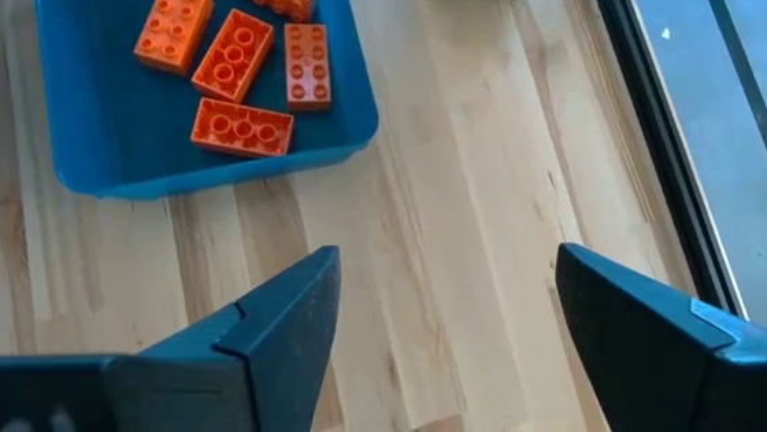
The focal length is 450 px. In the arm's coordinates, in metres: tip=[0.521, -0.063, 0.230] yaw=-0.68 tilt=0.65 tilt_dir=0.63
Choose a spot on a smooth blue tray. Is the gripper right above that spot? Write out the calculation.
Smooth blue tray: at (76, 117)
Going straight down, the gripper lands at: (364, 291)
Offset right in the picture ≈ -0.187 m
Offset up in the picture ≈ 0.101 m
Picture right, in the arm's axes = (cos(yaw), sin(yaw)) = (cos(-0.68), sin(-0.68)) = (0.778, -0.629)
Picture up, in the arm's axes = (-sin(yaw), cos(yaw)) = (0.629, 0.778)
Move = offset right · picture right + offset up · picture up = -0.187 · (0.778, -0.629) + 0.101 · (0.629, 0.778) = (-0.082, 0.196) m
New position = tip + move = (0.521, -0.063) + (-0.082, 0.196) = (0.439, 0.133) m
Distance to move = √((-0.082)² + 0.196²) = 0.212 m
Lined up (within 0.02 m)? 0.212 ≥ 0.02, so no
